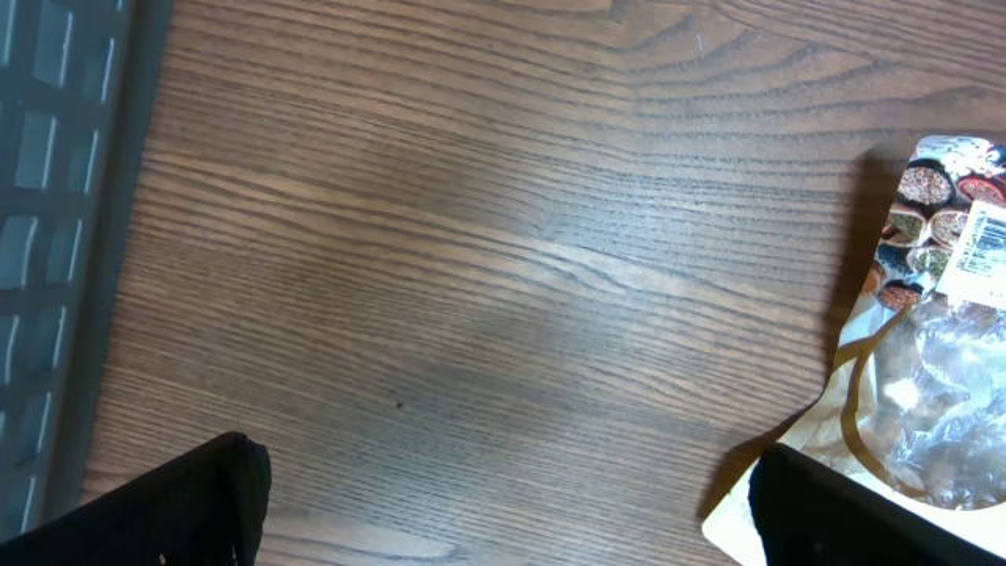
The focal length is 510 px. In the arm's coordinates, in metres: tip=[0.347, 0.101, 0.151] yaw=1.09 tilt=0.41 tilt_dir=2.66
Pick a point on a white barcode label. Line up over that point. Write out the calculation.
White barcode label: pixel (972, 282)
Going straight down, the gripper lands at: (501, 338)
Gap right in the image ≈ 0.190 m
Gap up in the image ≈ 0.032 m
Image right, in the arm's axes = (cos(yaw), sin(yaw)) = (cos(1.09), sin(1.09)) = (0.462, 0.887)
Image up, in the arm's axes = (-sin(yaw), cos(yaw)) = (-0.887, 0.462)
Move = gap right × image right + gap up × image up = 0.190 × (0.462, 0.887) + 0.032 × (-0.887, 0.462) = (0.059, 0.183) m
Target = tip + move = (0.347, 0.101) + (0.059, 0.183) = (0.406, 0.284) m
Distance to move = √(0.059² + 0.183²) = 0.192 m
Already lined up (within 0.02 m)? 0.192 ≥ 0.02, so no
